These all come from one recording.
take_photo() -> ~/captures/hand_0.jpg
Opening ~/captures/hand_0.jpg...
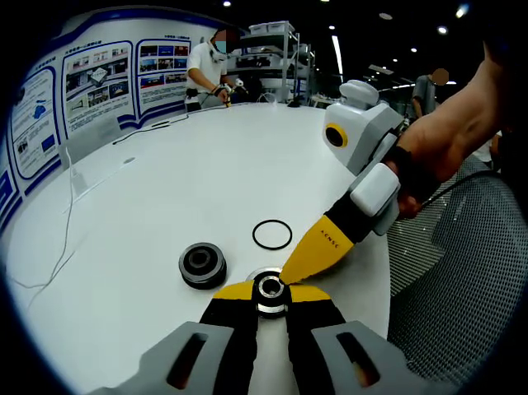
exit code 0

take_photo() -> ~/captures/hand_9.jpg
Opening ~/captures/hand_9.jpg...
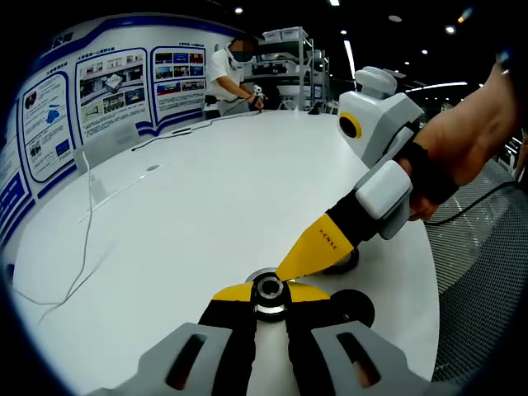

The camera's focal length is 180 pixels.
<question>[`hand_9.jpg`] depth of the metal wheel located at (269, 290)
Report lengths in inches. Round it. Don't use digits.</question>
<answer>Five inches.</answer>
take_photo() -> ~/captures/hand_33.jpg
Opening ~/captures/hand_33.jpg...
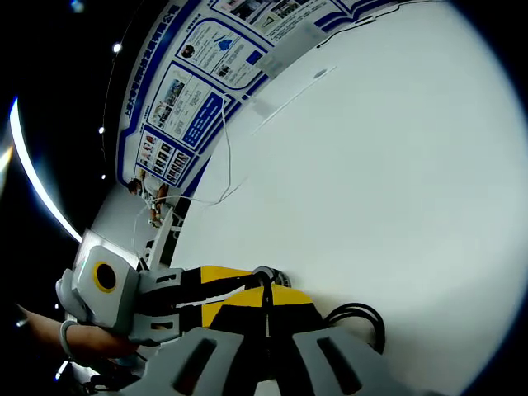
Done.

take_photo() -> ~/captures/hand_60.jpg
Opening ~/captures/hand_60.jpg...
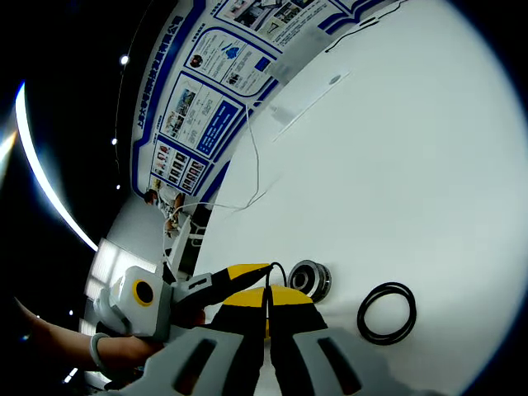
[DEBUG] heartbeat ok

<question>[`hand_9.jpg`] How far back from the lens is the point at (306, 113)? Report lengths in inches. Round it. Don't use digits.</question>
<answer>Fifty-five inches.</answer>
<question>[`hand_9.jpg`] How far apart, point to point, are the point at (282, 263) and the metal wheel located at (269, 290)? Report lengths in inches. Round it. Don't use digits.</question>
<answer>One inch.</answer>
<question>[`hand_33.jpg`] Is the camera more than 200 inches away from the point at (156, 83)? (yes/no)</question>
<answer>No.</answer>
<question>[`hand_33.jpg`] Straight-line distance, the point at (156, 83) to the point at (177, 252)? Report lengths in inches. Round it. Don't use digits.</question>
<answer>Ninety-seven inches.</answer>
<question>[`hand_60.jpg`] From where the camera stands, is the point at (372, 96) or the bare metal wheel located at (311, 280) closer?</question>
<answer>The bare metal wheel located at (311, 280).</answer>
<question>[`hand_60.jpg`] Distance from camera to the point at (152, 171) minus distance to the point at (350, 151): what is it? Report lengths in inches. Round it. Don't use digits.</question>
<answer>One hundred twelve inches.</answer>
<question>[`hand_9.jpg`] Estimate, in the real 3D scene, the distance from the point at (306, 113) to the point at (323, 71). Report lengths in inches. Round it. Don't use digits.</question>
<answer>Ninety-eight inches.</answer>
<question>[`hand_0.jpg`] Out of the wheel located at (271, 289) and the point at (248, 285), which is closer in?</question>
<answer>The point at (248, 285).</answer>
